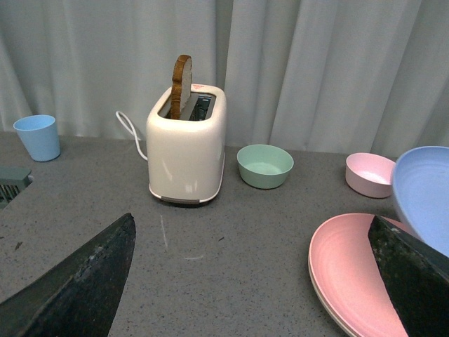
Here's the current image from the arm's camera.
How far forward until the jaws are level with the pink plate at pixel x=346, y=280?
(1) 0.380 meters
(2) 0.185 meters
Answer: (2) 0.185 meters
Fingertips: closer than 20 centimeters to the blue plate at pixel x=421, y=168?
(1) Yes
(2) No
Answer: (2) No
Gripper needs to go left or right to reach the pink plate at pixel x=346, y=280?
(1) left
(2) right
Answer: (2) right
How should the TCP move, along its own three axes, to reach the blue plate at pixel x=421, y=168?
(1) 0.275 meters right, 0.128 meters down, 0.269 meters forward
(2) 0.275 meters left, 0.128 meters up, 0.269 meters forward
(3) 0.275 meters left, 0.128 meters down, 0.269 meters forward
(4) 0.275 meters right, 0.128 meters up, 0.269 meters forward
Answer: (1) 0.275 meters right, 0.128 meters down, 0.269 meters forward
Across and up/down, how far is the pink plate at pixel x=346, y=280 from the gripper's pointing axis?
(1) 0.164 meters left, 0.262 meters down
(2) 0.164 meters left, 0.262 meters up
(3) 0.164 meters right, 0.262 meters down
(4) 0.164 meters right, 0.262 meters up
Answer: (3) 0.164 meters right, 0.262 meters down
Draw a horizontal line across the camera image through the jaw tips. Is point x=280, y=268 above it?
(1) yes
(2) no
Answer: (2) no
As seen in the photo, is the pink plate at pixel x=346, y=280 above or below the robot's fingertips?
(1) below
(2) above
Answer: (1) below
